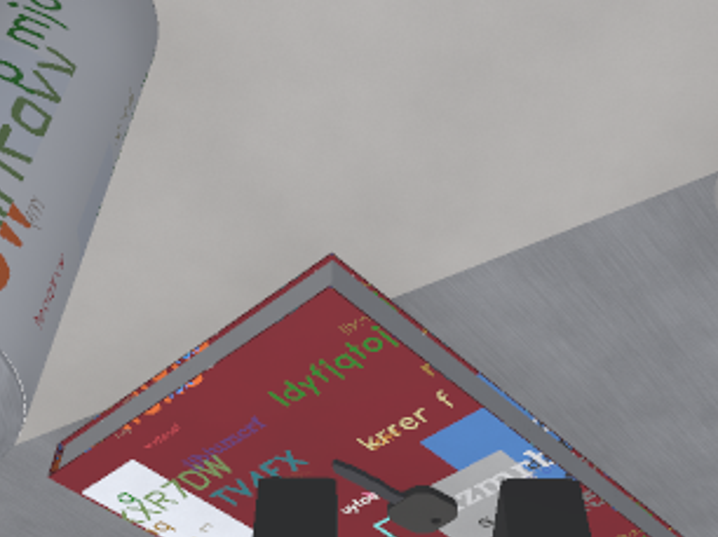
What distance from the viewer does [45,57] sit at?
0.623 ft

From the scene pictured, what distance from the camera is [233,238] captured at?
30.1 centimetres

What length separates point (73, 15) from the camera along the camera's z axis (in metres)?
0.205

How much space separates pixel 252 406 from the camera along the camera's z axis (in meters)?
0.331

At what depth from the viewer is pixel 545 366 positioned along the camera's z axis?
1.119ft

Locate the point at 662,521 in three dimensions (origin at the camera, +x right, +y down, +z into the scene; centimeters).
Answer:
(12.5, 10.4, 40.0)

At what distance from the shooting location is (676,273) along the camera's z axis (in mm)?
310

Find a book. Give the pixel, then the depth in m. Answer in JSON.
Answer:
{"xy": [376, 418], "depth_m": 0.334}

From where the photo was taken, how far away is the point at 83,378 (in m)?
0.347

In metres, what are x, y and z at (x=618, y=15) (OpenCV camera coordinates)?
(0.068, -0.066, 0.248)

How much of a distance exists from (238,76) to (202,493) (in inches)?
6.88

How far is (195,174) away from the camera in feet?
0.934
